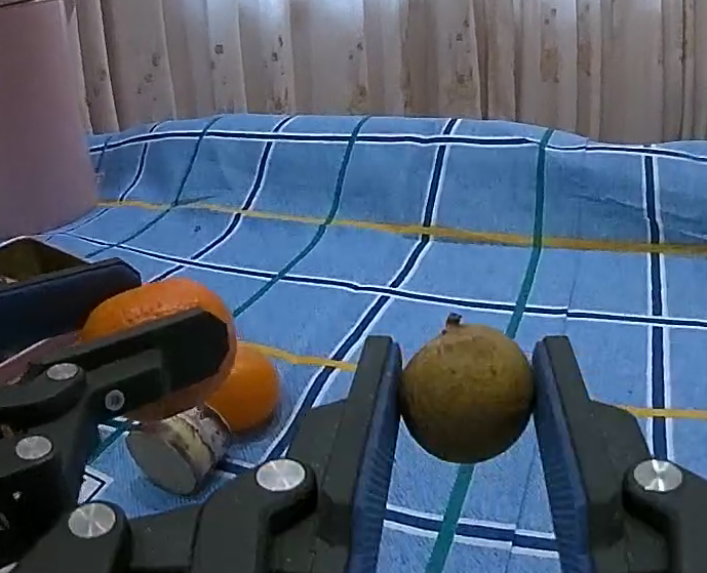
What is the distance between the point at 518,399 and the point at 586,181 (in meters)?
0.326

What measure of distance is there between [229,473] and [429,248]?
22.1 centimetres

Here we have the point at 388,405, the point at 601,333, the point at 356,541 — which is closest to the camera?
the point at 356,541

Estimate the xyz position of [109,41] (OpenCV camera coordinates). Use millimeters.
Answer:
(-481, -441, 1072)

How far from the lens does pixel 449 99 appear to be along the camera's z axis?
1480 millimetres

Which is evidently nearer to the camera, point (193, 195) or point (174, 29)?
point (193, 195)

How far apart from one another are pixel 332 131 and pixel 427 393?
0.423 m

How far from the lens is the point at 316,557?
0.247ft

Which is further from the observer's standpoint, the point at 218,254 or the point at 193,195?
the point at 193,195

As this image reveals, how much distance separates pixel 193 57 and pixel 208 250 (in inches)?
33.40

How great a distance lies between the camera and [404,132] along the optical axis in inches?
19.02

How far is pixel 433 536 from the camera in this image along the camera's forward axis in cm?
21.2

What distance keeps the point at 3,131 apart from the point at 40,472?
0.498 m

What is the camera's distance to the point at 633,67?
1.867m

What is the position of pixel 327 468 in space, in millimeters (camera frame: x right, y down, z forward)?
(-4, 26, 87)

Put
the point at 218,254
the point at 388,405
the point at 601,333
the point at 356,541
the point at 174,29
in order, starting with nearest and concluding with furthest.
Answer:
the point at 356,541 < the point at 388,405 < the point at 601,333 < the point at 218,254 < the point at 174,29

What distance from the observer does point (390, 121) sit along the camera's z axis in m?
0.502

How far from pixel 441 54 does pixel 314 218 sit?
3.664 ft

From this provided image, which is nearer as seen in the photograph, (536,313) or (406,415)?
(406,415)

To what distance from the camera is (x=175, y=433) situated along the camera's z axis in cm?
23.3

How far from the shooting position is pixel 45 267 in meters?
0.382

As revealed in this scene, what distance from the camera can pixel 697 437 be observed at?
225 millimetres

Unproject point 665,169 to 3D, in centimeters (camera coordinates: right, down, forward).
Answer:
(20.6, -7.4, 37.5)
